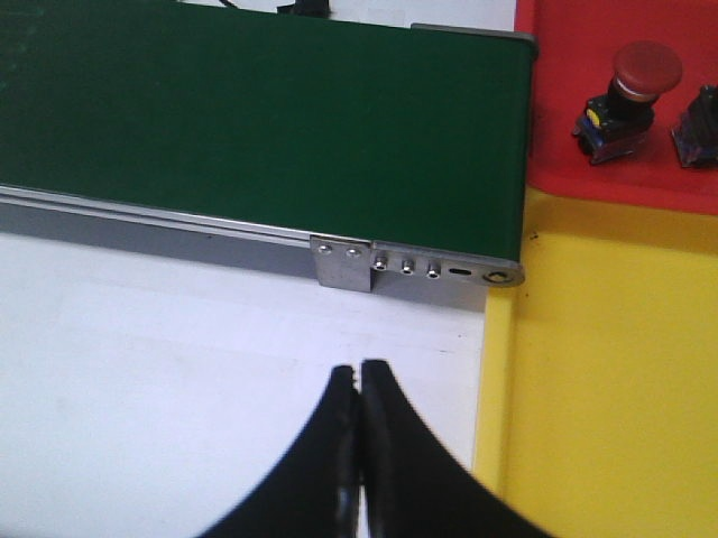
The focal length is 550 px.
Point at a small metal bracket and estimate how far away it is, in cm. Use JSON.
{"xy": [342, 262], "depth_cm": 31.0}
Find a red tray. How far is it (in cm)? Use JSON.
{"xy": [579, 34], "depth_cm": 42.6}
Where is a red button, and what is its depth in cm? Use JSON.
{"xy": [649, 67], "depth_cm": 31.3}
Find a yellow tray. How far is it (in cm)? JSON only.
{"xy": [597, 439], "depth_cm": 30.6}
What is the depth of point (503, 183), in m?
0.297
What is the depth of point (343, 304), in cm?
34.6
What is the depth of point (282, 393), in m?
0.325
